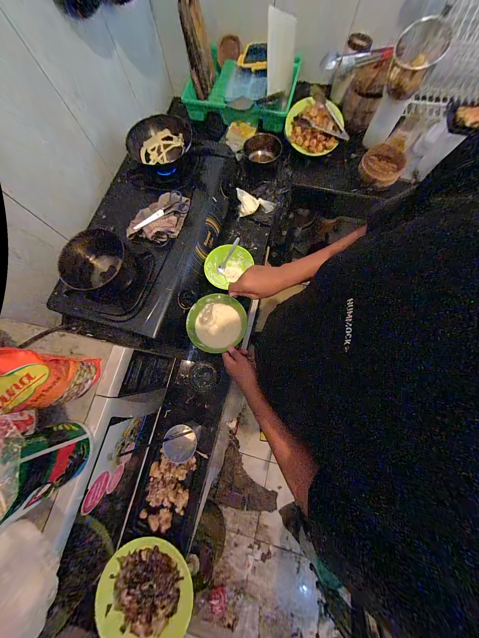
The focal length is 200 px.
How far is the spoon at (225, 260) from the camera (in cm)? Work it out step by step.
Opposite edges: (237, 237), (219, 274)
Real size parallel to the image plane ≈ 13.5 cm
Size in the image = √((237 - 219)² + (274 - 237)²) = 41 px
Distance from the camera = focal length × real size / size in the image = 200 × 13.5 / 41 = 65.9 cm
